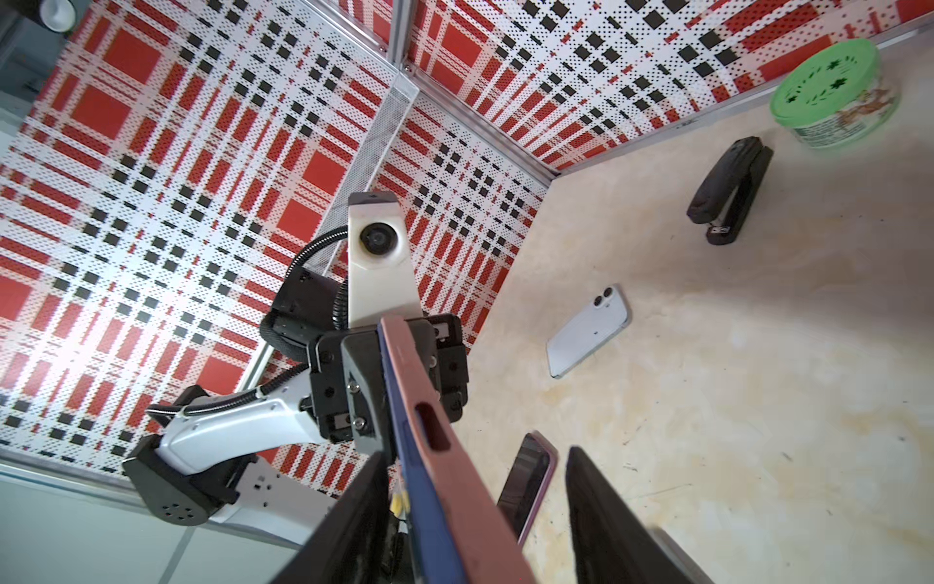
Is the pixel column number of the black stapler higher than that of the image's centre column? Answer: Yes.
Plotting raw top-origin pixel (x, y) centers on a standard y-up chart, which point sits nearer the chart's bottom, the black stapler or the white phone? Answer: The black stapler.
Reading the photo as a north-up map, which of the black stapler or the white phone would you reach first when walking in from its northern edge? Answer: The black stapler.
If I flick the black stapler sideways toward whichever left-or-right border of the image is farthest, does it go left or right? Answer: Left.
